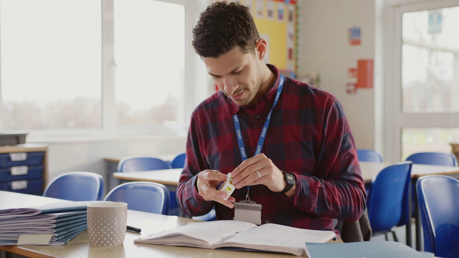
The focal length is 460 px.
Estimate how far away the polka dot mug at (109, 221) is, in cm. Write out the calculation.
Edges: (107, 201), (107, 246)
Actual size ≈ 11.4 cm
Apparent size = 246 - 201 = 45 px
Distance from the camera = focal length × actual size / apparent size = 460 × 11.4 / 45 = 116.5 cm
